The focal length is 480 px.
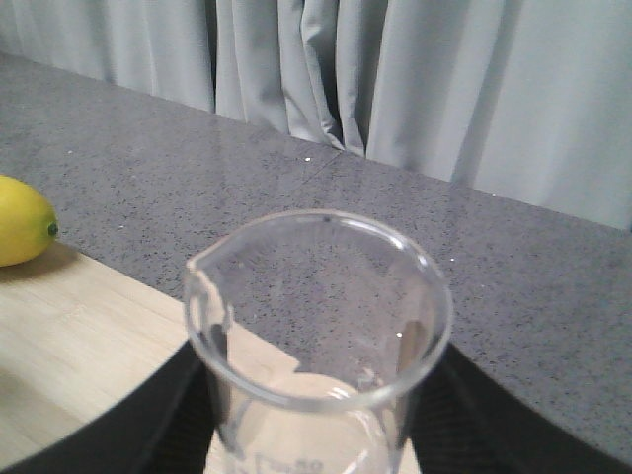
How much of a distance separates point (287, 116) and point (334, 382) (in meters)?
0.541

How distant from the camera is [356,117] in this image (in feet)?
1.888

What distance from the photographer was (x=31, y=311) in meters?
0.315

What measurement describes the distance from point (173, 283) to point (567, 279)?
33.0 centimetres

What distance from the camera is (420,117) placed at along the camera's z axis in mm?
553

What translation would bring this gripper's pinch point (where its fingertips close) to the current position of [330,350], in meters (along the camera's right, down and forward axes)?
(0.002, 0.002, 0.017)

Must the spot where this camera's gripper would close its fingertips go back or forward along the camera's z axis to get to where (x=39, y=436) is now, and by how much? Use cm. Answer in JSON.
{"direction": "forward", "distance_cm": 12.9}

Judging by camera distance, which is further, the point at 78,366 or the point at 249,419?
the point at 78,366

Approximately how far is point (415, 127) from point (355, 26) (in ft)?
0.429

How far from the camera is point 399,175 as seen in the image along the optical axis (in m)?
0.563

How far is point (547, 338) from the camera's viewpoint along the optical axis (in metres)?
0.358

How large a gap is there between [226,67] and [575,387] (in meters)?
0.523

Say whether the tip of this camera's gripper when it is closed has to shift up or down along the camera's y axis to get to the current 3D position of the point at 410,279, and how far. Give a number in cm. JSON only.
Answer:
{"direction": "up", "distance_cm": 2.1}

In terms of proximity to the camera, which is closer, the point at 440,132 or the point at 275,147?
the point at 440,132

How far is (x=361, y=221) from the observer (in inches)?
4.06

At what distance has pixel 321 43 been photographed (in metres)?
0.533

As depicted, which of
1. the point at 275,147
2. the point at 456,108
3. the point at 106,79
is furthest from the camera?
the point at 106,79

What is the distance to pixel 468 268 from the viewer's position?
1.388 ft

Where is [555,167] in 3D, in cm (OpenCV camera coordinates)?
(24.3, -6.1, 50.1)

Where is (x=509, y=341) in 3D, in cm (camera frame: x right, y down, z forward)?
(13.7, 8.3, 35.3)

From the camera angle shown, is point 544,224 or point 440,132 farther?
point 440,132

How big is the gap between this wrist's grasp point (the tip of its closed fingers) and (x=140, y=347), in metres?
0.216

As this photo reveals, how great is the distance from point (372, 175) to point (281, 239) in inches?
18.20

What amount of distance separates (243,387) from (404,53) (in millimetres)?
493

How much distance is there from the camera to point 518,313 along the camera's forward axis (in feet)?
1.241

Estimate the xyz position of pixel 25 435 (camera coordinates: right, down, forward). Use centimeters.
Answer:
(-14.8, 10.6, 24.5)

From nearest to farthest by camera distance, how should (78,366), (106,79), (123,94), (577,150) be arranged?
1. (78,366)
2. (577,150)
3. (123,94)
4. (106,79)
